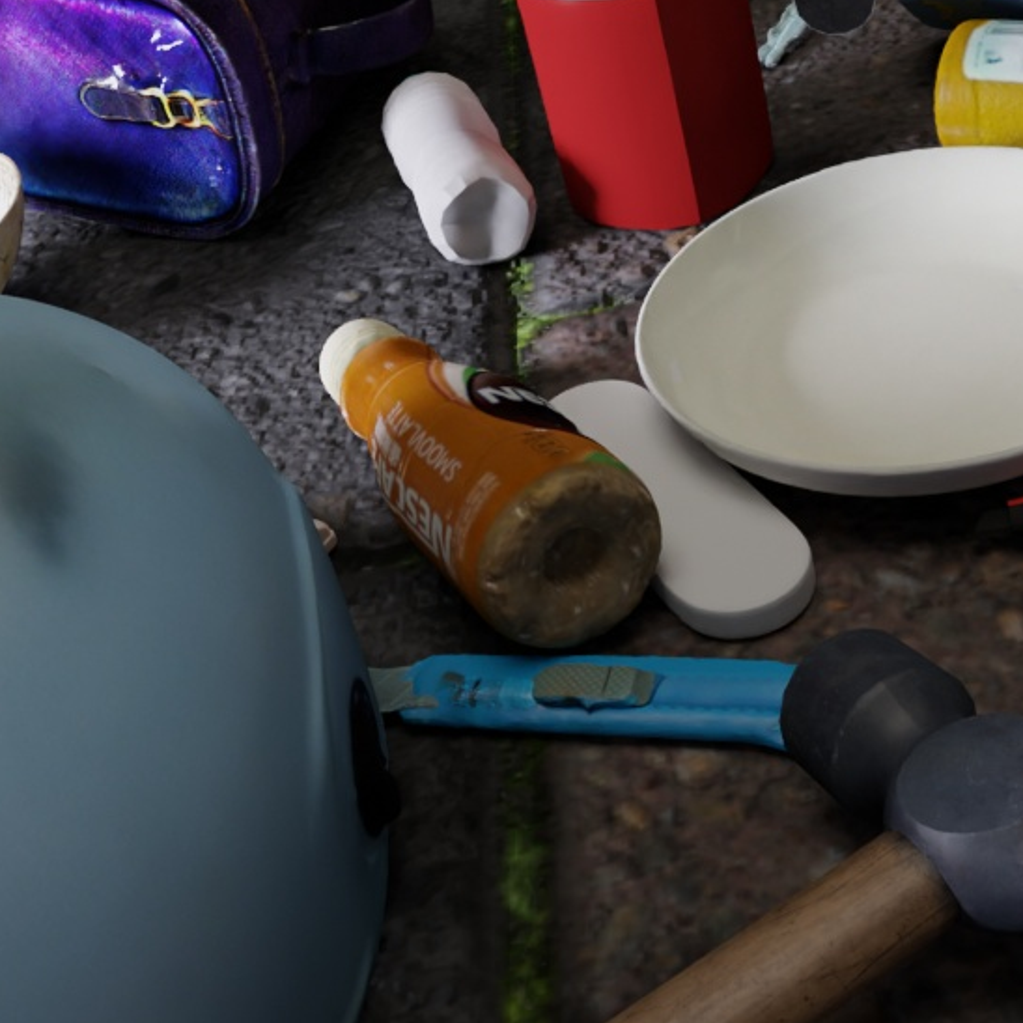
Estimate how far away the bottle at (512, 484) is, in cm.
53.4
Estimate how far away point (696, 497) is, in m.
0.525
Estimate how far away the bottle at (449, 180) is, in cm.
71.2
